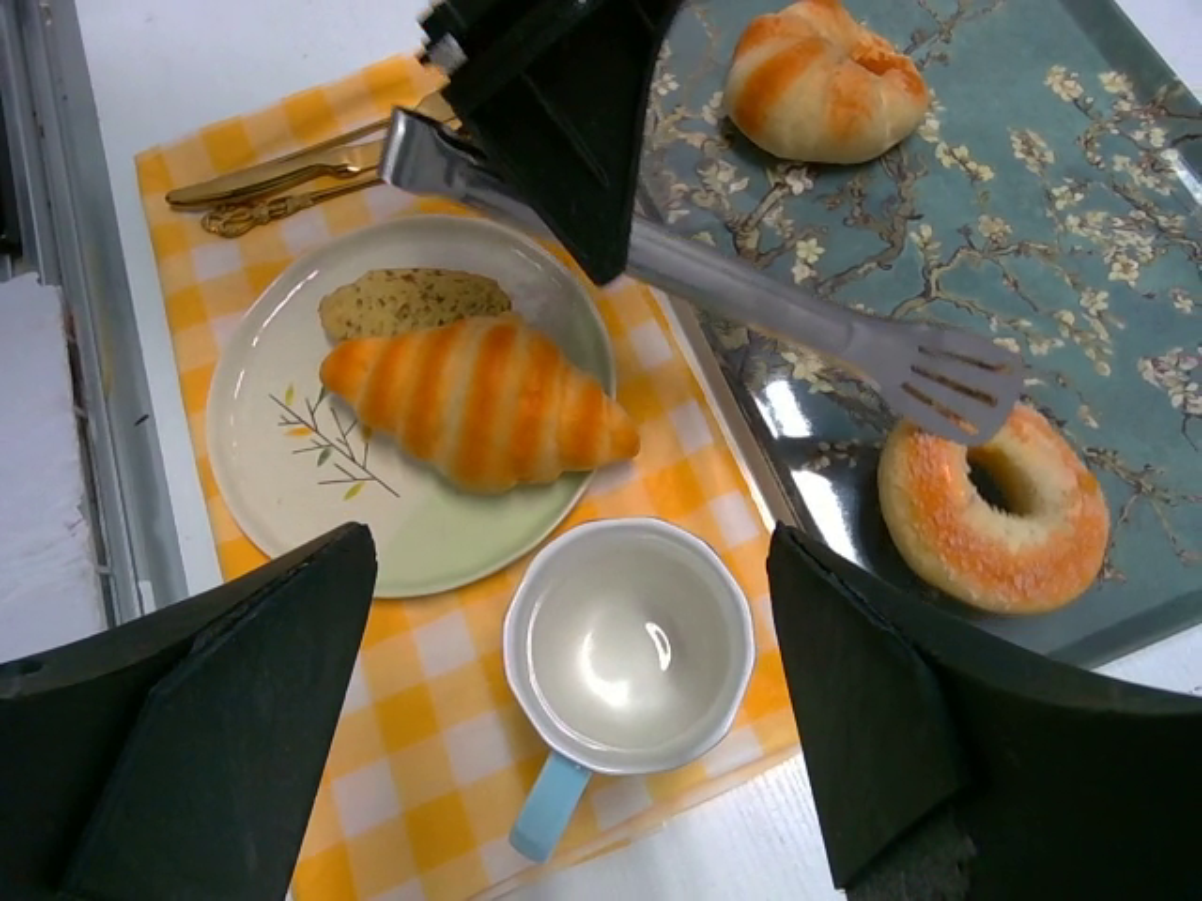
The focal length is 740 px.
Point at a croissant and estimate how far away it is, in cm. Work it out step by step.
Pixel: (477, 398)
Endpoints: (463, 319), (495, 492)
Size in pixels = √((495 − 463)² + (492 − 319)²) = 176 px
Physical size ≈ 8.0 cm
Distance from the camera = focal length × physical size ÷ size in pixels = 740 × 8.0 ÷ 176 = 33.6 cm
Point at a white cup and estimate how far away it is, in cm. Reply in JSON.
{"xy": [628, 639], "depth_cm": 27.3}
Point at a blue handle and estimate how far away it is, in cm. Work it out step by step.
Pixel: (553, 798)
Endpoints: (525, 855), (571, 762)
Size in pixels = √((571 − 525)² + (855 − 762)²) = 104 px
Physical size ≈ 3.4 cm
Distance from the camera = focal length × physical size ÷ size in pixels = 740 × 3.4 ÷ 104 = 24.2 cm
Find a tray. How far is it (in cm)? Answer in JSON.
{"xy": [1033, 220], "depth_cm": 40.1}
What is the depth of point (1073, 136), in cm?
41.6
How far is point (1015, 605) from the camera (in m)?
0.314
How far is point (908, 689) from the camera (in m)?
0.088
